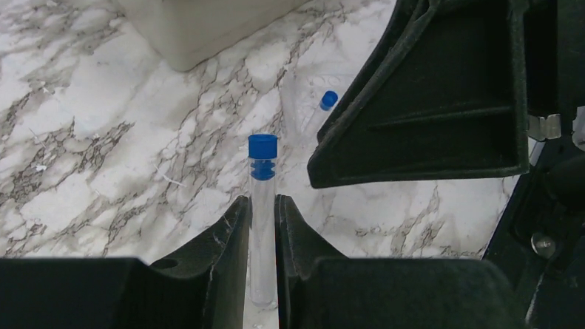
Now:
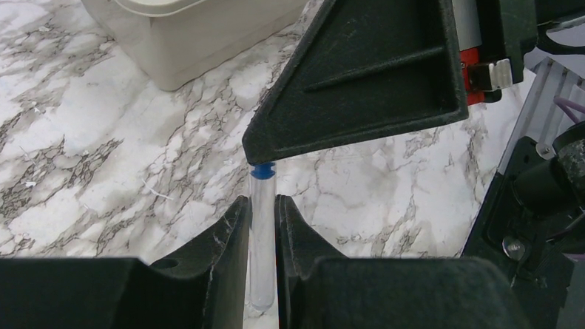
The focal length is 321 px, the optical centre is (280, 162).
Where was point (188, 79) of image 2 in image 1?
[202, 59]
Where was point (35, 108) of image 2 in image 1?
[44, 88]
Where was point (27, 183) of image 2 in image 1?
[38, 167]
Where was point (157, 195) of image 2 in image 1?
[169, 181]
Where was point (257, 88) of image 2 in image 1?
[274, 69]
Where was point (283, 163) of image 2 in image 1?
[301, 150]
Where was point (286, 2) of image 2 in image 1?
out of view
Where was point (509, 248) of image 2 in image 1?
[538, 245]
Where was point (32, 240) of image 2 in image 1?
[44, 226]
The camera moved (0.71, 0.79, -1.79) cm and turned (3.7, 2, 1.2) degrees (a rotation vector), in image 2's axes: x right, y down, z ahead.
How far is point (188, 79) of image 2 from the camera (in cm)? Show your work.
Match in image 1: (202, 59)
Lens distortion: small
With the camera's turn undone = (202, 59) rotated by (-3.7, -2, -1.2) degrees = (190, 82)
Disparity in y = 82 - 79 = 3 px, too small to triangulate
Estimated depth ≈ 38.3 cm
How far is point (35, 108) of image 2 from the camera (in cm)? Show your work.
Match in image 1: (44, 88)
Lens distortion: small
With the camera's turn undone = (44, 88) rotated by (-3.7, -2, -1.2) degrees = (28, 113)
Disparity in x = 28 - 35 = -7 px, too small to triangulate
Estimated depth ≈ 34.0 cm
